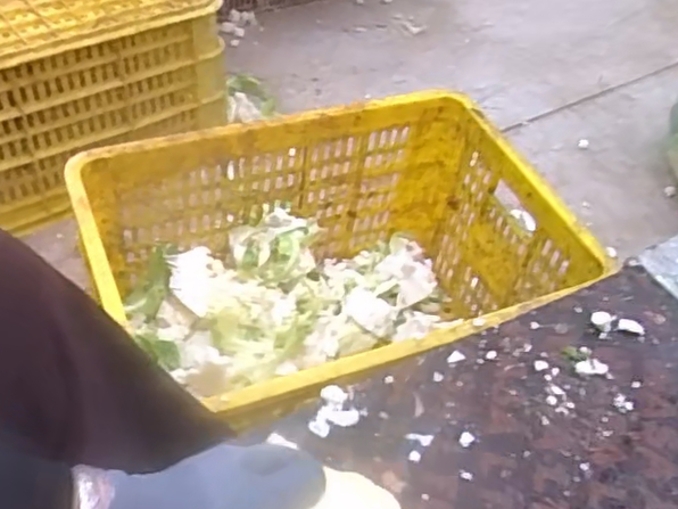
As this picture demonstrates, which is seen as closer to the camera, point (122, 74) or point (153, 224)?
point (153, 224)

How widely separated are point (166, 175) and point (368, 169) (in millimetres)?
279

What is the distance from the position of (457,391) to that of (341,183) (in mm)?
427

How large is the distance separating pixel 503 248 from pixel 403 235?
22.8cm

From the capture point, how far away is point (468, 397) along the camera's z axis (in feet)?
2.16

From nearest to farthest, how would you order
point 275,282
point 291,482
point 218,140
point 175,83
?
point 291,482, point 218,140, point 275,282, point 175,83

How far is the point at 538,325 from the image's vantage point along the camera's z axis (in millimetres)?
721

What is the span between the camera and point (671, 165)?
1.39m

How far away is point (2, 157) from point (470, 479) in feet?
2.55

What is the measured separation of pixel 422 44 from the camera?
1676 mm

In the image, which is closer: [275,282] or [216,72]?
[275,282]

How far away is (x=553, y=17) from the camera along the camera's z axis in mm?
1850

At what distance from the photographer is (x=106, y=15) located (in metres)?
1.05

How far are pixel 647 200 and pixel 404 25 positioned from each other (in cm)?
68.8

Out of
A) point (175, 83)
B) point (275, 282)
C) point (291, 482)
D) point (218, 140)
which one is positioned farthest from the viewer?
point (175, 83)

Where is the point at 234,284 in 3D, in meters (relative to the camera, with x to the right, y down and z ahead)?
(-0.135, 0.038, 0.961)

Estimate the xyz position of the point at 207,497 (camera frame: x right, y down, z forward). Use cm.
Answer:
(-7.9, 14.7, 44.9)

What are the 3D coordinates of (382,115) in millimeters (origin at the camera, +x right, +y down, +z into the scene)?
(56, -179, 965)

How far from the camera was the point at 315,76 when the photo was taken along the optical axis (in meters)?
1.54

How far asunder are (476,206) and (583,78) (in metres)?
0.81

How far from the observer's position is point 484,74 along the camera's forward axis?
157.7 centimetres

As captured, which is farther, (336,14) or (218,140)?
(336,14)

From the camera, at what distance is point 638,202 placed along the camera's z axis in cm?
137.5
